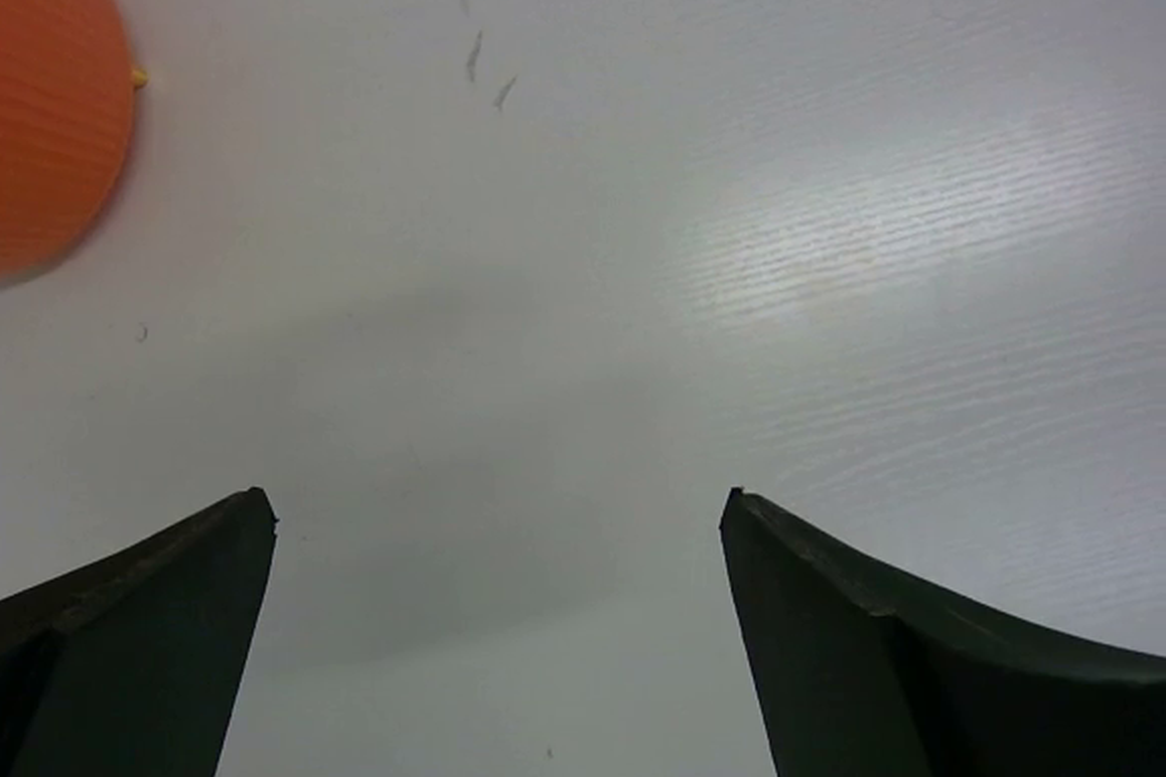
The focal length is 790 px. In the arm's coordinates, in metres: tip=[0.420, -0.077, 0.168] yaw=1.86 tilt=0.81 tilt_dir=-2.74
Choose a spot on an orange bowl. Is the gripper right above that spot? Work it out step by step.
Orange bowl: at (19, 129)
Spot straight below the gripper: (558, 432)
Offset right in the image: about -0.154 m
Offset up in the image: about 0.099 m
Image right, in the arm's axes = (cos(yaw), sin(yaw)) = (cos(1.86), sin(1.86)) = (-0.285, 0.958)
Image up, in the arm's axes = (-sin(yaw), cos(yaw)) = (-0.958, -0.285)
Move = offset right * image right + offset up * image up = -0.154 * (-0.285, 0.958) + 0.099 * (-0.958, -0.285) = (-0.051, -0.176) m
New position = tip + move = (0.420, -0.077) + (-0.051, -0.176) = (0.369, -0.253) m
Distance to move = sqrt((-0.051)^2 + (-0.176)^2) = 0.183 m
Lined up (within 0.02 m)? 0.183 >= 0.02, so no
